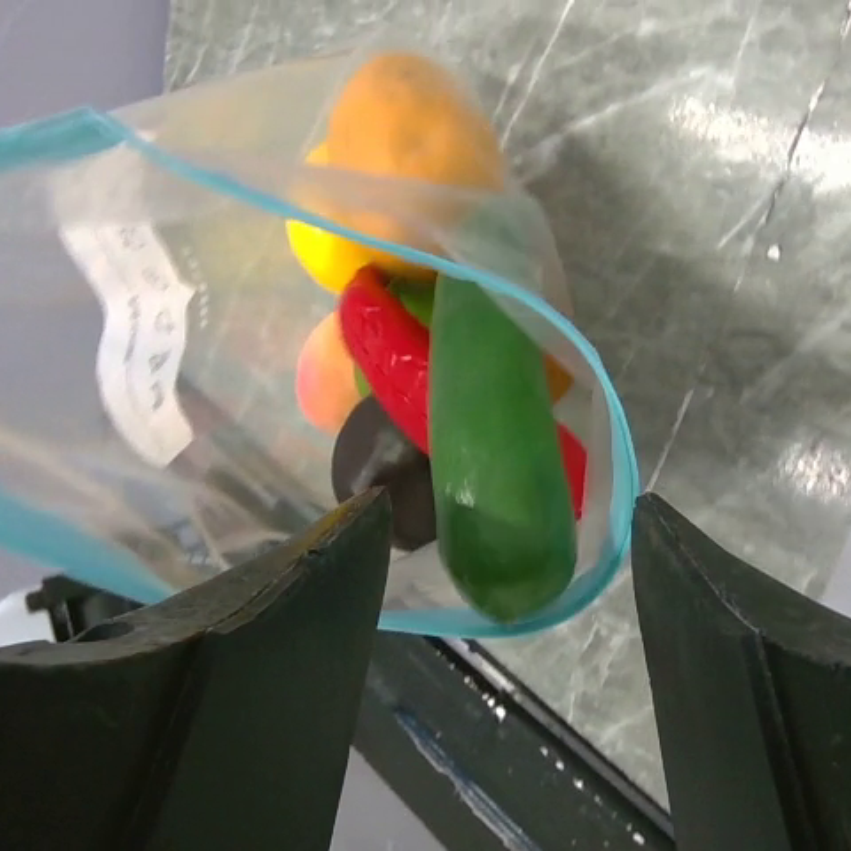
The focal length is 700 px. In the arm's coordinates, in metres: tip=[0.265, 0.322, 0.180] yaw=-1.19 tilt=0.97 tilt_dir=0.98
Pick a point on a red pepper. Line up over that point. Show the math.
Red pepper: at (385, 337)
Where the gripper would land: (532, 501)
Error right in the picture ~ -0.066 m
Error up in the picture ~ 0.036 m
Picture right, in the arm's axes = (cos(yaw), sin(yaw)) = (cos(-1.19), sin(-1.19)) = (0.372, -0.928)
Picture up, in the arm's axes = (-sin(yaw), cos(yaw)) = (0.928, 0.372)
Move = error right * picture right + error up * picture up = -0.066 * (0.372, -0.928) + 0.036 * (0.928, 0.372) = (0.009, 0.075) m
Goal = tip + move = (0.265, 0.322) + (0.009, 0.075) = (0.274, 0.397) m
Distance to move = sqrt(0.009**2 + 0.075**2) = 0.076 m
Lined up to begin with (within 0.02 m)? 0.076 >= 0.02, so no
